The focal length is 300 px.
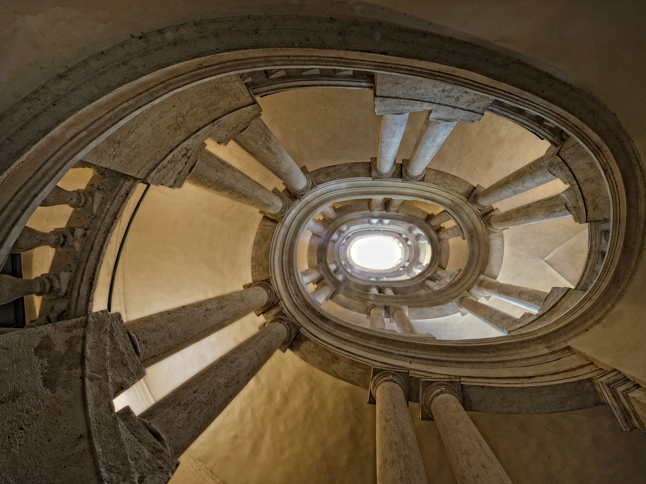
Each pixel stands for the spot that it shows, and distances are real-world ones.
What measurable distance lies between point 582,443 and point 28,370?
20.0 feet

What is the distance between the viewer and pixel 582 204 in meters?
4.21

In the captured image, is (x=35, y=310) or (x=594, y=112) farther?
(x=35, y=310)

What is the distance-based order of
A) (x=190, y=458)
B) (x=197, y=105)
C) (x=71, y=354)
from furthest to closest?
(x=190, y=458) > (x=197, y=105) > (x=71, y=354)

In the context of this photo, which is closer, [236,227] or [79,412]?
[79,412]

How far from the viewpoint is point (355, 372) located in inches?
207

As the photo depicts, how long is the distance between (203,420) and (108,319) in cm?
154

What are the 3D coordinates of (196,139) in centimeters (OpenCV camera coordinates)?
(-150, -123, 362)

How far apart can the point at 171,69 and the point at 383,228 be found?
1324cm

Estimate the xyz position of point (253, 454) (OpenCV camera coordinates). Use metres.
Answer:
(-1.36, 4.18, 5.90)

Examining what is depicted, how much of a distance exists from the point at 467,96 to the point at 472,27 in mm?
976

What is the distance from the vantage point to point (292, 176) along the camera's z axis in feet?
21.2

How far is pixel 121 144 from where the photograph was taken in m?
2.84

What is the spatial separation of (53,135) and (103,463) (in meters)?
2.17

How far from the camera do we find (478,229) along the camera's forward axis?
8.63m

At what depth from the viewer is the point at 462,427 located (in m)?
3.55

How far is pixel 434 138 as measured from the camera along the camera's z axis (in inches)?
219

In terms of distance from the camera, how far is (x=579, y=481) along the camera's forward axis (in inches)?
147

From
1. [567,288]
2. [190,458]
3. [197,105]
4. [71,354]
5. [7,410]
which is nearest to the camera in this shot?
[7,410]

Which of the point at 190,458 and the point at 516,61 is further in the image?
the point at 190,458

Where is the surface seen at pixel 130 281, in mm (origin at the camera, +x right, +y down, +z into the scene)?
(-4026, 842, 6417)

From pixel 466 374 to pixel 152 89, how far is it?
5.28m

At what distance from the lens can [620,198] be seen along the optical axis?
3.20 metres
